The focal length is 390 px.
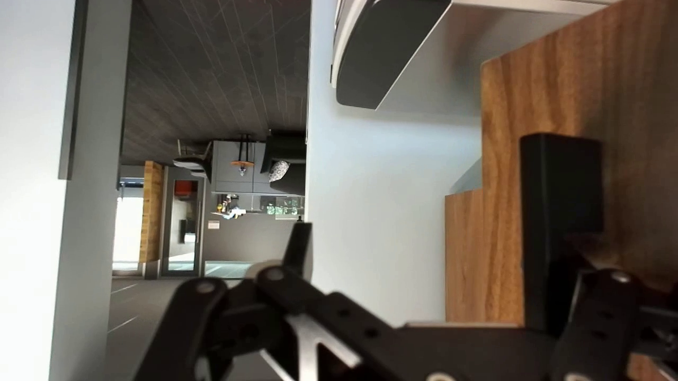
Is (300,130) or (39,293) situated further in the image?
(300,130)

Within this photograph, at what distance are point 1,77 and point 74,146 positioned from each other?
415 millimetres

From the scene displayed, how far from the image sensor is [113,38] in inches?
83.82

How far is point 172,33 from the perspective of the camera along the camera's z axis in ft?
9.525

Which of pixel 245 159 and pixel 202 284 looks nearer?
pixel 202 284

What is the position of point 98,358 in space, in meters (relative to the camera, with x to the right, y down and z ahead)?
(-1.291, 0.884, 2.065)

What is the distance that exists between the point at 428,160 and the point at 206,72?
3211 mm

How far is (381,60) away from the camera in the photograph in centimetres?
55.2

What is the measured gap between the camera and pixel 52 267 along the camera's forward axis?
1691 millimetres

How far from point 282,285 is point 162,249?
816.1cm

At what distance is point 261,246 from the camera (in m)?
7.060

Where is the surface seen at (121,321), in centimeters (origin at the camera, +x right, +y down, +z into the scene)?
(-267.0, 157.1, 470.0)

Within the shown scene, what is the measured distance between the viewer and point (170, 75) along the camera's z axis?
3622 millimetres

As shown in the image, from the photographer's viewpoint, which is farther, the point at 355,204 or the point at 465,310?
the point at 355,204

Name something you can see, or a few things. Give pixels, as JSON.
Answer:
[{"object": "wooden cabinet door", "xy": [636, 116]}, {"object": "black handle", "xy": [562, 185]}]

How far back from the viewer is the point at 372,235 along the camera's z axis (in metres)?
0.851

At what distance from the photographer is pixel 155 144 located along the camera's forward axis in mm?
6112

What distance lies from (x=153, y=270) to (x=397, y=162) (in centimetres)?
758.4
